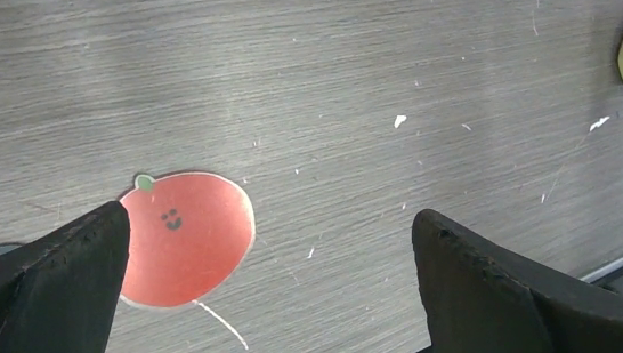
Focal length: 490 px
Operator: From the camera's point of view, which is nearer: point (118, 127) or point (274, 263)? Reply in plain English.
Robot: Point (118, 127), by the look of it.
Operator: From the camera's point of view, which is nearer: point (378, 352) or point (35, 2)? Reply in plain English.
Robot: Point (35, 2), by the look of it.
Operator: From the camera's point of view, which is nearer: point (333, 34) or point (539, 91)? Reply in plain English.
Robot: Point (333, 34), by the look of it.
